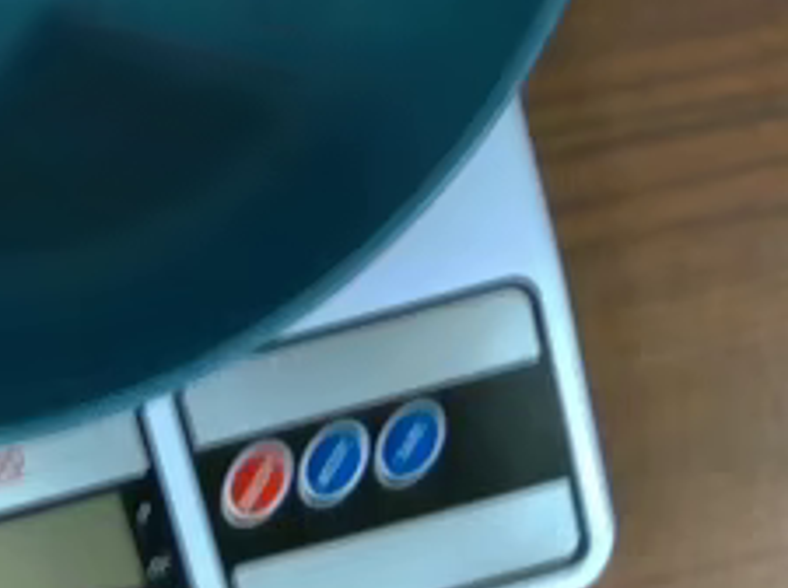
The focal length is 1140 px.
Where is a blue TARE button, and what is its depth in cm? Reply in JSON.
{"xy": [411, 446], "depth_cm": 20.9}
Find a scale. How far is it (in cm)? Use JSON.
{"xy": [341, 505], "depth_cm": 21.1}
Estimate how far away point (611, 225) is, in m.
0.228
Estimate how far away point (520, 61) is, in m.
0.125
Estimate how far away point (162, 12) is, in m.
0.184
